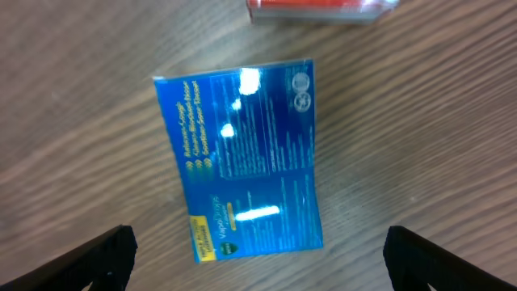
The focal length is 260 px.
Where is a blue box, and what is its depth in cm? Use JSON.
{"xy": [239, 111], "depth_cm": 13.4}
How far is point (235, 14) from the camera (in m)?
0.150
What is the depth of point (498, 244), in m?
0.188
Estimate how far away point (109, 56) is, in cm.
15.7
